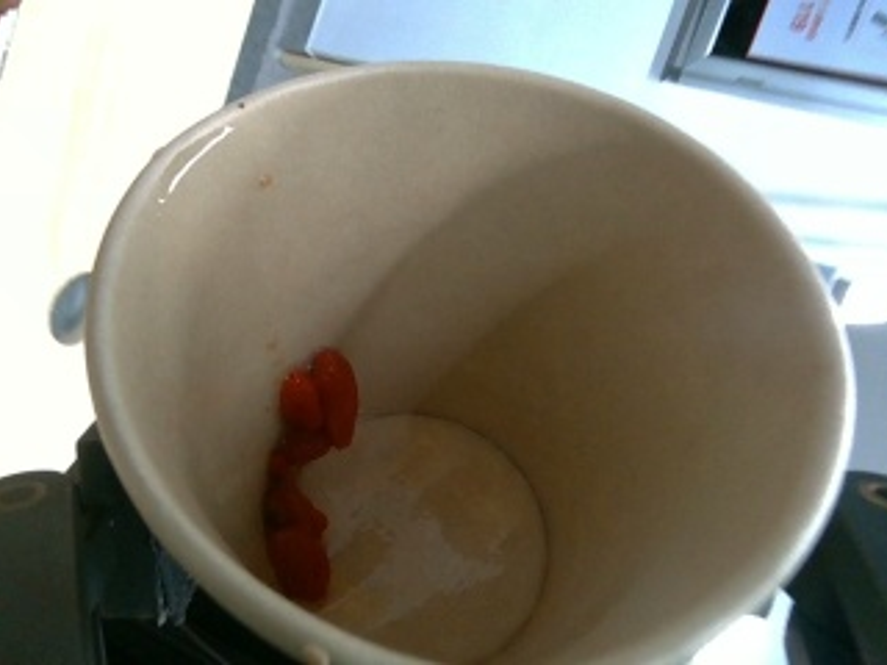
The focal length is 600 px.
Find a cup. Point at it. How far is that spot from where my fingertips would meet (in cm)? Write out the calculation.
Where the fingertips would meet: at (409, 367), depth ~ 11.2 cm
Cup: at (450, 220), depth ~ 11.6 cm
Ahead = object depth - fingertip depth = 11.6 - 11.2 = 0.4 cm
Right of the fingertips ~ 0.8 cm
Down from the fingertips ~ -2.8 cm
Total distance = sqrt(ahead**2 + right**2 + down**2) = sqrt(0.4**2 + 0.8**2 + (-2.8)**2) = 2.9 cm
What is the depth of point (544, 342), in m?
0.128
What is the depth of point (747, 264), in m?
0.080
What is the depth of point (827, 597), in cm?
6.2
